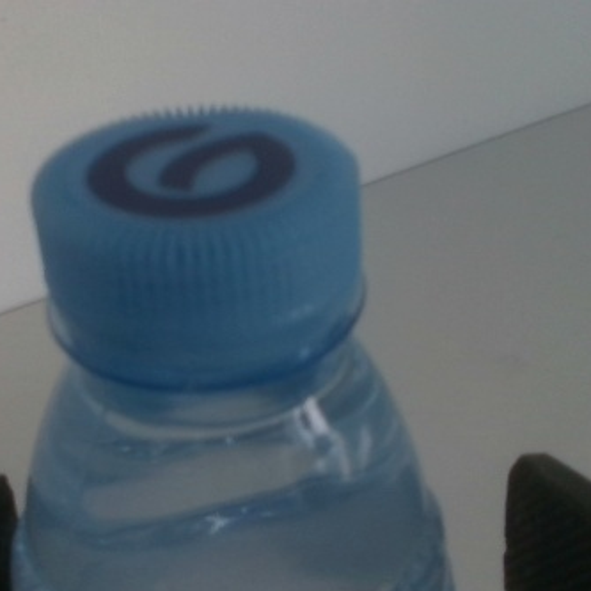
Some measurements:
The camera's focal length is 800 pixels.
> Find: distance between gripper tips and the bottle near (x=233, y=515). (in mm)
146 millimeters
